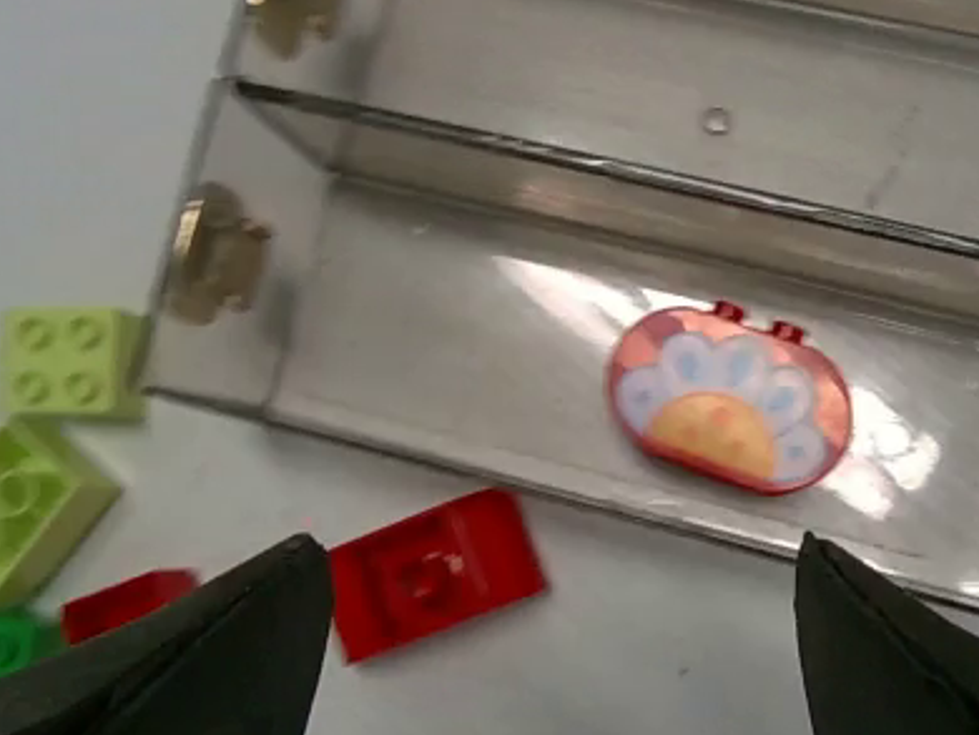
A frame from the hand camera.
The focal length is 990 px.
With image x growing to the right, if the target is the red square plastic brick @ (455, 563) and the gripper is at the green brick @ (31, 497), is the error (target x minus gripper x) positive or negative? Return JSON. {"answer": "positive"}
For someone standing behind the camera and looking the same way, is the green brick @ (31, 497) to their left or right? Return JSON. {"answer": "left"}
